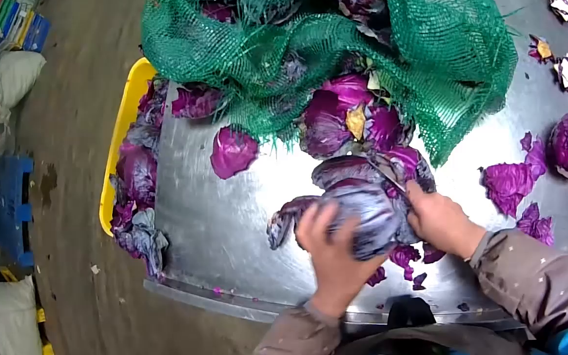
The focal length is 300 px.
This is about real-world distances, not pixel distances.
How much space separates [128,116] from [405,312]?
0.952 meters

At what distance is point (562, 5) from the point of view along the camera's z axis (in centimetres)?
31.1

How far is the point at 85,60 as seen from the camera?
5.497 ft

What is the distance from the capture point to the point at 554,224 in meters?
0.338

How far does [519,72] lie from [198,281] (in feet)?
2.244

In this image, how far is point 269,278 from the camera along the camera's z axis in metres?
0.481

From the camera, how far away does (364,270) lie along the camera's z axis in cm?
35.8

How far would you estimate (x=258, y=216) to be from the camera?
1.614 ft

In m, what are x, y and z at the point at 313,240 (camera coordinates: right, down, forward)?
(0.033, 0.074, 0.348)

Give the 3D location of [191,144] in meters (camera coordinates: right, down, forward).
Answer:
(-0.172, -0.058, 0.534)

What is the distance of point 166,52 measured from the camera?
1.233 ft

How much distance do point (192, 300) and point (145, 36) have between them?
43.8 centimetres

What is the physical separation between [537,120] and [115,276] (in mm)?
2052

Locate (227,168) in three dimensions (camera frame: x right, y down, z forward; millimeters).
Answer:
(-92, -14, 480)

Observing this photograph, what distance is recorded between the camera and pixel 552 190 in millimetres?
339

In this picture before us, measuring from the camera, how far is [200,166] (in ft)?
1.714

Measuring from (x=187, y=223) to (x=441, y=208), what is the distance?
42.5 centimetres
